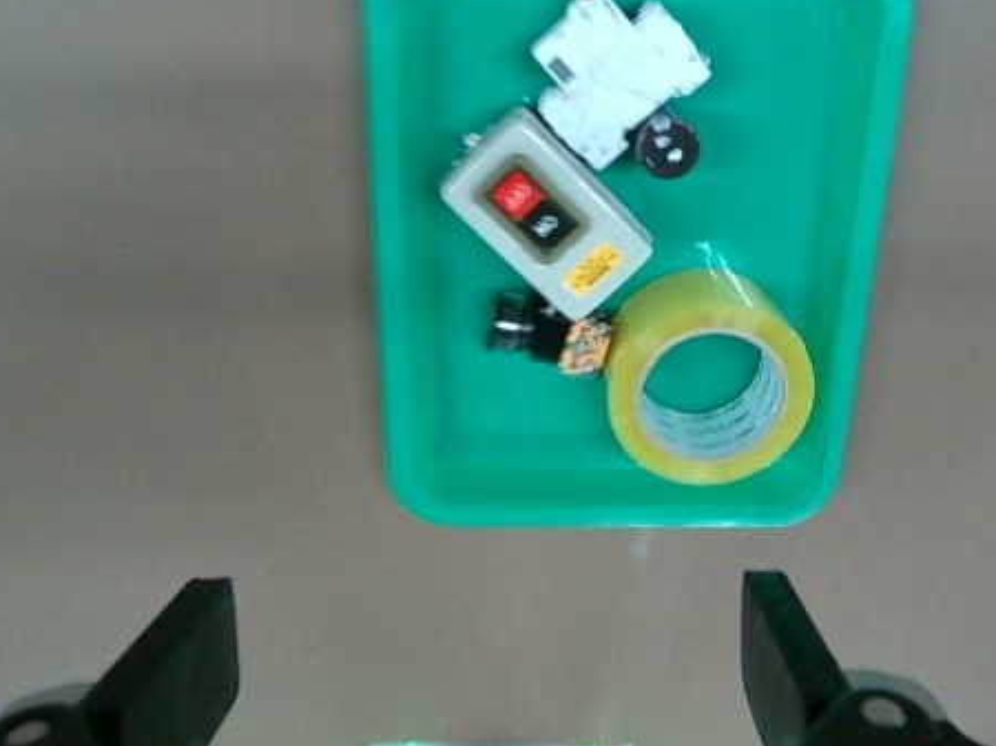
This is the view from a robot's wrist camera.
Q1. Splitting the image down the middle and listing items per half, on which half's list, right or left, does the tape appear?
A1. Right.

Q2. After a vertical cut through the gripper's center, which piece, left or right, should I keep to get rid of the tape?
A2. Left.

